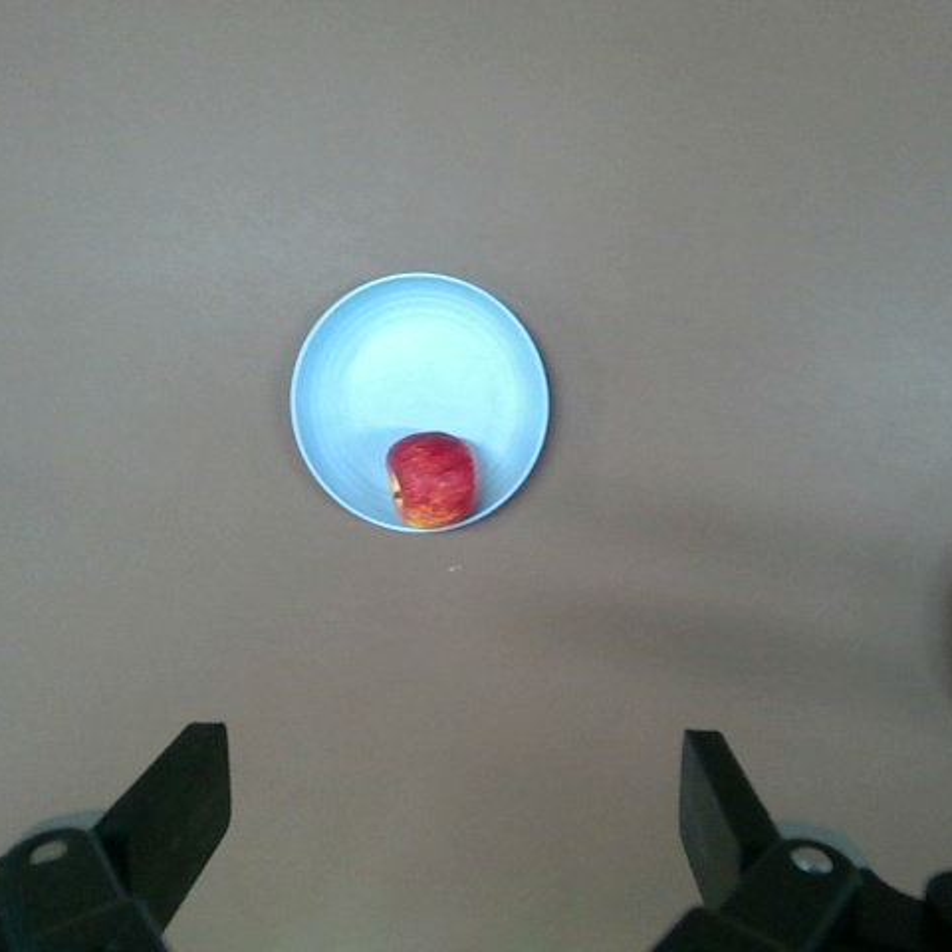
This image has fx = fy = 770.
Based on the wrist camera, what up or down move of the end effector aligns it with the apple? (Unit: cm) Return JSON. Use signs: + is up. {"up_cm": 3.2}
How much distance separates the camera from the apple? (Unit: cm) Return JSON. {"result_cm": 55.3}
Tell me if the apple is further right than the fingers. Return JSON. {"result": false}
